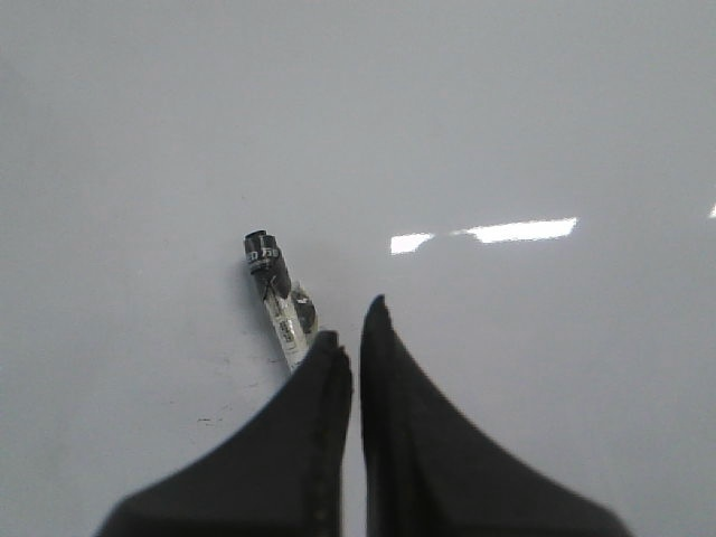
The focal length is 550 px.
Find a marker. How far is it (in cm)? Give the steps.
Location: (278, 298)
Edge pixels: (263, 304), (303, 288)
Size in the image = √((303 - 263)² + (304 - 288)²) = 43 px
Physical size ≈ 2.9 cm
Depth = focal length × physical size / size in the image = 550 × 2.9 / 43 = 37.1 cm
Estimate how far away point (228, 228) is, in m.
0.352
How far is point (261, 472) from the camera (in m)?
0.064
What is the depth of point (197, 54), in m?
0.362
